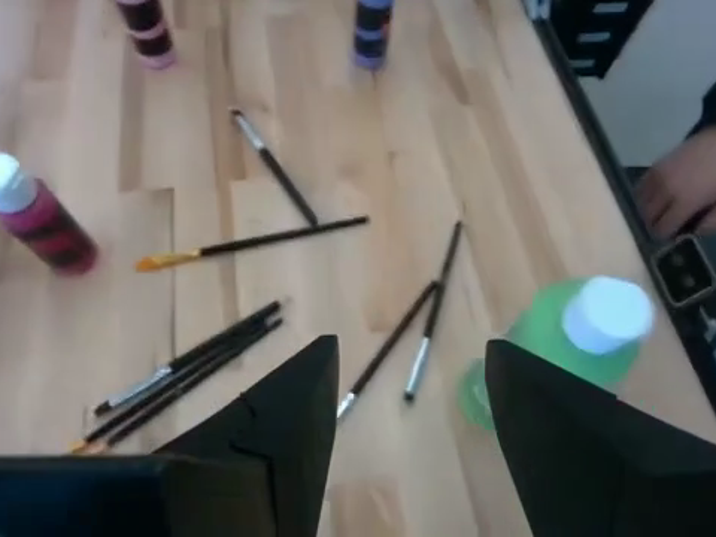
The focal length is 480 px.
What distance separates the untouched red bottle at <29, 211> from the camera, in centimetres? 27.8 cm
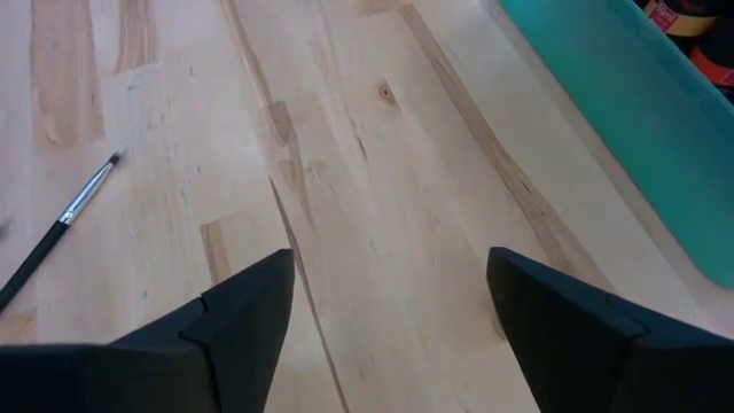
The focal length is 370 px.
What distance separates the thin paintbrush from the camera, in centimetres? 20.5 cm
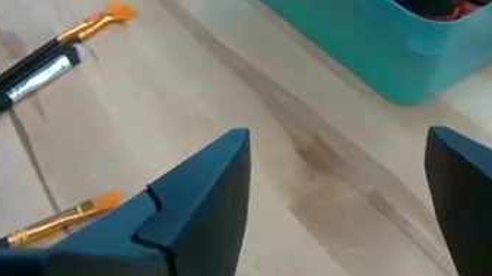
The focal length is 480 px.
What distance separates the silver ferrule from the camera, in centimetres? 28.4 cm
